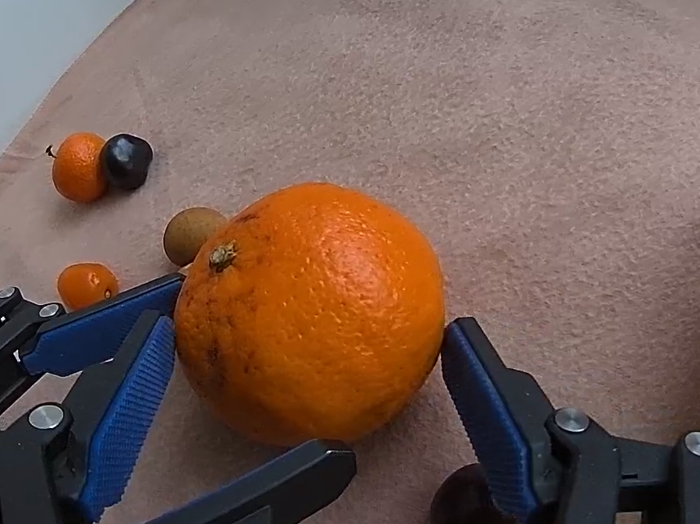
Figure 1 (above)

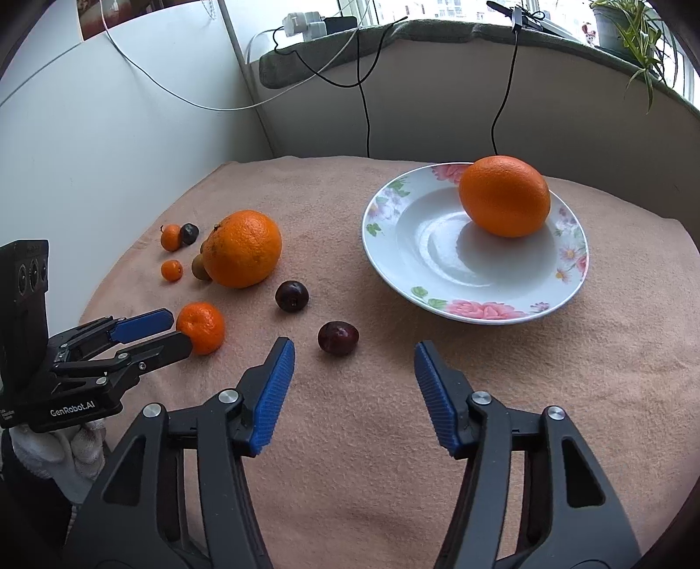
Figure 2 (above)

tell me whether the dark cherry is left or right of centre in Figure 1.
right
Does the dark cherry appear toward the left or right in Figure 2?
left
